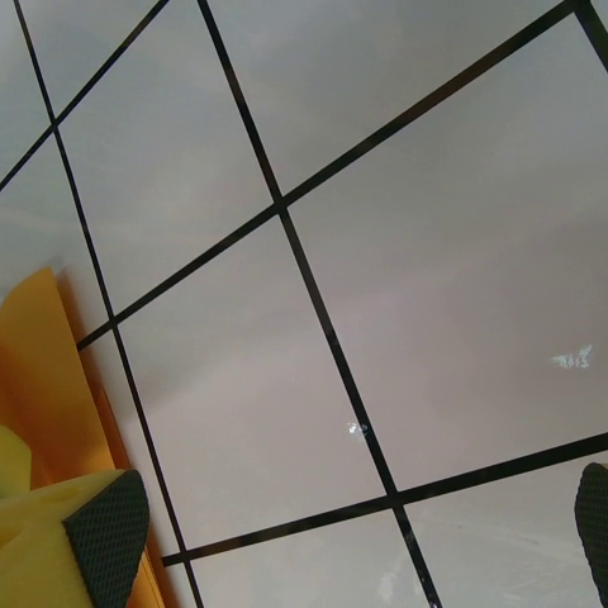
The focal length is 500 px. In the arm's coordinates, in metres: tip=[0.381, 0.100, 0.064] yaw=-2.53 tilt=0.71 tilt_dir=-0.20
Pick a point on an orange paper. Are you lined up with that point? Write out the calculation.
Orange paper: pixel (34, 367)
Going straight down, the gripper lands at: (459, 435)
Offset right in the picture ≈ -0.201 m
Offset up in the picture ≈ 0.015 m
Picture right, in the arm's axes = (cos(yaw), sin(yaw)) = (cos(-2.53), sin(-2.53)) = (-0.819, -0.574)
Picture up, in the arm's axes = (-sin(yaw), cos(yaw)) = (0.574, -0.819)
Move = offset right · picture right + offset up · picture up = -0.201 · (-0.819, -0.574) + 0.015 · (0.574, -0.819) = (0.173, 0.103) m
Goal = tip + move = (0.381, 0.100) + (0.173, 0.103) = (0.554, 0.203) m
Distance to move = √(0.173² + 0.103²) = 0.201 m
Lined up (within 0.02 m)? 0.201 ≥ 0.02, so no
